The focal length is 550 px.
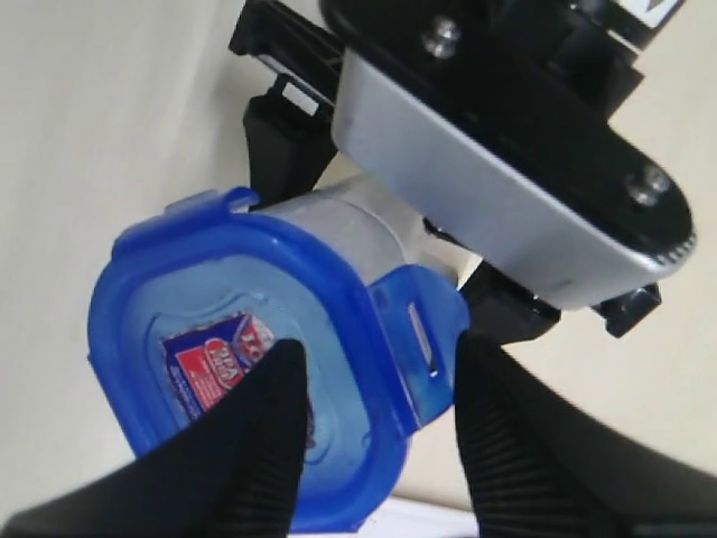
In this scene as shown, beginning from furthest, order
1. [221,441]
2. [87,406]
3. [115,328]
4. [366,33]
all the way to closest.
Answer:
[87,406], [115,328], [366,33], [221,441]

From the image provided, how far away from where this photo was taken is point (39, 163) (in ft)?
0.830

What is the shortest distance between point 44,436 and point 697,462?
0.436 metres

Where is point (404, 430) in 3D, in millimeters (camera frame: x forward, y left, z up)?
(121, -10, -40)

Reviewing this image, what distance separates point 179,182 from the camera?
10.65 inches

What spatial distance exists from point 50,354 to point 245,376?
0.221 metres

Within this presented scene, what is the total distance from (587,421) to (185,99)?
237 mm

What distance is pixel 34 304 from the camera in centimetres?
26.5

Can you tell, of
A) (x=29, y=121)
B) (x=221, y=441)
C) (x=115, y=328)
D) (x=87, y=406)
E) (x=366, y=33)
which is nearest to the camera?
(x=221, y=441)

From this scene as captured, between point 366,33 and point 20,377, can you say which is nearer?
point 366,33

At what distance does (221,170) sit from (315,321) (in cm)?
17.5

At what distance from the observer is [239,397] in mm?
88

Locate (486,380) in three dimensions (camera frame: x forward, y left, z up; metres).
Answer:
(0.093, -0.022, -0.023)

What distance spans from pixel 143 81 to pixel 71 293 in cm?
10.7

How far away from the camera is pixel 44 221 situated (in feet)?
0.851

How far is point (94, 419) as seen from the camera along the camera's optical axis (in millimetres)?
282

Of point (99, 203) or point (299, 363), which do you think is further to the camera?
point (99, 203)

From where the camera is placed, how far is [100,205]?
0.865ft

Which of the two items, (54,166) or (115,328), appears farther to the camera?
(54,166)

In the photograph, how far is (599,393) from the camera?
0.373 meters

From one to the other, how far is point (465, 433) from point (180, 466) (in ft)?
0.196

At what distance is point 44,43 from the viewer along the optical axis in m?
0.244

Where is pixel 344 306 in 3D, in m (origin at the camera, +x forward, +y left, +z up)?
(0.117, 0.003, -0.013)
